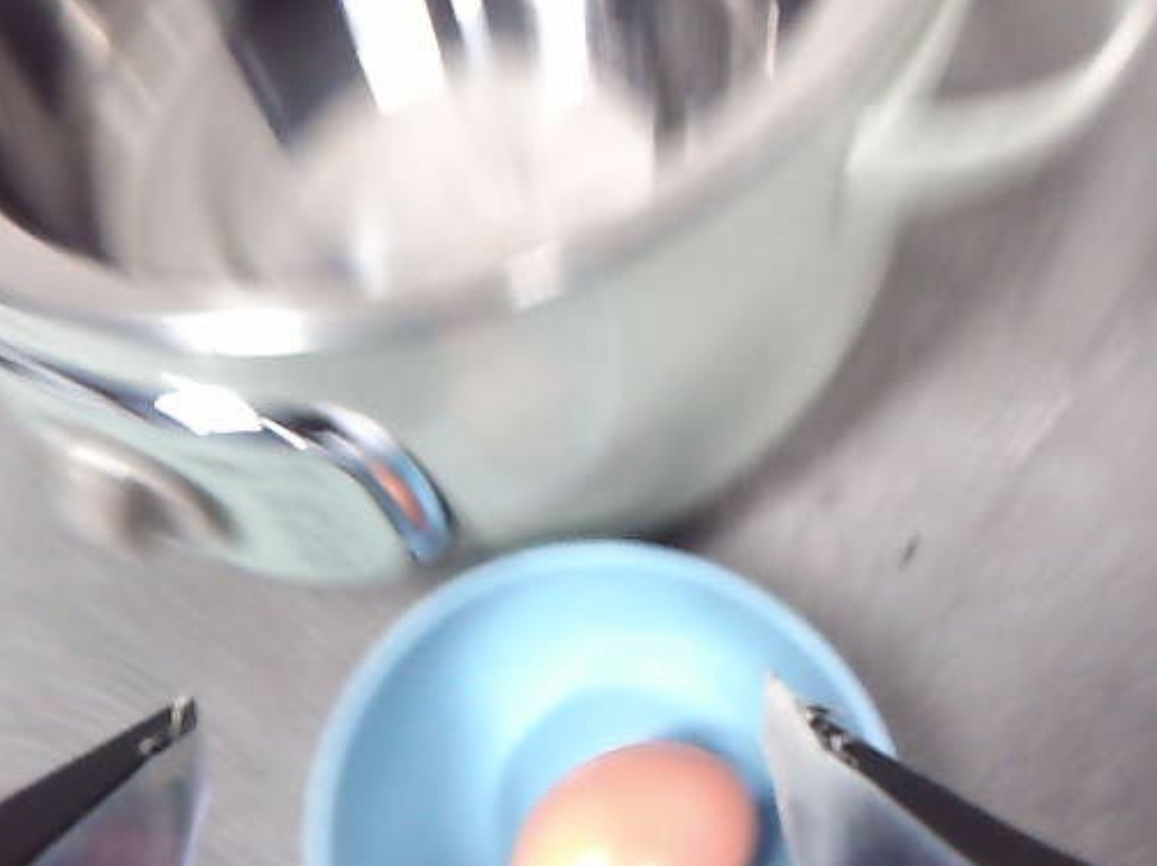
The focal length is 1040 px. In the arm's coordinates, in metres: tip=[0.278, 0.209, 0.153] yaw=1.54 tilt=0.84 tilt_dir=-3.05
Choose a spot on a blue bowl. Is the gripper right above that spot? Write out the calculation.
Blue bowl: at (409, 738)
Spot straight below the gripper: (552, 856)
Gap right in the picture ≈ -0.033 m
Gap up in the picture ≈ 0.027 m
Picture right, in the arm's axes = (cos(yaw), sin(yaw)) = (cos(1.54), sin(1.54)) = (0.031, 1.000)
Picture up, in the arm's axes = (-sin(yaw), cos(yaw)) = (-1.000, 0.031)
Move = gap right × picture right + gap up × picture up = -0.033 × (0.031, 1.000) + 0.027 × (-1.000, 0.031) = (-0.028, -0.032) m
Target = tip + move = (0.278, 0.209) + (-0.028, -0.032) = (0.250, 0.177) m
Length of the move = √((-0.028)² + (-0.032)²) = 0.043 m
Lined up (within 0.02 m)? 0.043 ≥ 0.02, so no
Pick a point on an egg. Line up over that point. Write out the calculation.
Egg: at (637, 851)
Spot straight below the gripper: (552, 856)
Gap right in the picture ≈ 0.018 m
Gap up in the picture ≈ 0.002 m
Picture right, in the arm's axes = (cos(yaw), sin(yaw)) = (cos(1.54), sin(1.54)) = (0.031, 1.000)
Picture up, in the arm's axes = (-sin(yaw), cos(yaw)) = (-1.000, 0.031)
Move = gap right × picture right + gap up × picture up = 0.018 × (0.031, 1.000) + 0.002 × (-1.000, 0.031) = (-0.001, 0.018) m
Target = tip + move = (0.278, 0.209) + (-0.001, 0.018) = (0.277, 0.227) m
Length of the move = √((-0.001)² + 0.018²) = 0.018 m
Lined up before the move (within 0.02 m)? 0.018 < 0.02, so yes
